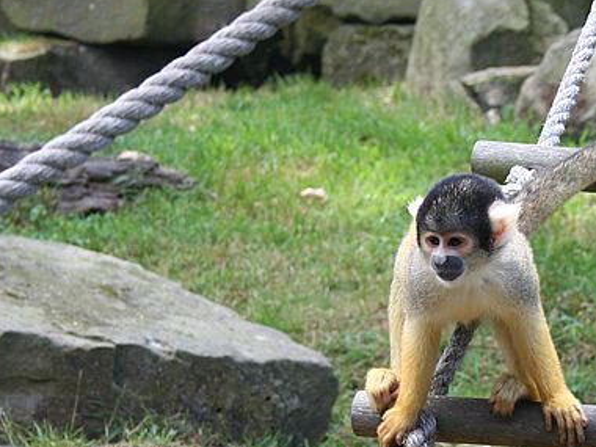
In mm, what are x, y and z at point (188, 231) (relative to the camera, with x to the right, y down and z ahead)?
(-460, 35, 6702)

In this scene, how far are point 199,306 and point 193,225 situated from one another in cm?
137

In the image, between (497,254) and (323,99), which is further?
(323,99)

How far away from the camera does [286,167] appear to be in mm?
7400

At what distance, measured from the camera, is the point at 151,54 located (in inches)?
390

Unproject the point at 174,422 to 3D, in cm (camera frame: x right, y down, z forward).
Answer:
(-39, 63, 499)

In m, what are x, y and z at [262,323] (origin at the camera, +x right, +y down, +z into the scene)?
(-0.13, 0.38, 5.96)

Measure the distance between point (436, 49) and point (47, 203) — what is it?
2.55m

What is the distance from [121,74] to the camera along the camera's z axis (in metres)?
9.81

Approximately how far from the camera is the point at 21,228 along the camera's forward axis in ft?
22.5

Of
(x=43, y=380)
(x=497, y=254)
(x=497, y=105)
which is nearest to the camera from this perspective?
(x=497, y=254)

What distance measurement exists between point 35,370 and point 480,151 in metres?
1.88

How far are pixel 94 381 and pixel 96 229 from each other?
1.96 meters

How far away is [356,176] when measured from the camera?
720 centimetres

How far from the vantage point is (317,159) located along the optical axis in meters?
7.47

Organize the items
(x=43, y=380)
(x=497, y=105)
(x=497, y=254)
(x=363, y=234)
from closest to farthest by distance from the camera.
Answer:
(x=497, y=254) → (x=43, y=380) → (x=363, y=234) → (x=497, y=105)

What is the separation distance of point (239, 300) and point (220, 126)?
7.08 ft

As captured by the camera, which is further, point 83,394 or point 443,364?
point 83,394

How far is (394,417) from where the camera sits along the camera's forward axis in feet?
9.38

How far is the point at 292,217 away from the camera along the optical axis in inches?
269

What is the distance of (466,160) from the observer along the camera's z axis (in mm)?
7084

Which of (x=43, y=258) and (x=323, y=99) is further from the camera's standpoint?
(x=323, y=99)

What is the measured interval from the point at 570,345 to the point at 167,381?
1.52 m
